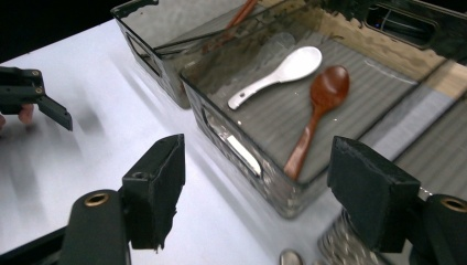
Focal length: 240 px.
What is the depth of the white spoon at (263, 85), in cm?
30.6
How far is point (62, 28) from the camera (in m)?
0.465
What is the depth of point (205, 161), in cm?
25.2
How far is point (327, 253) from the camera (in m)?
0.179
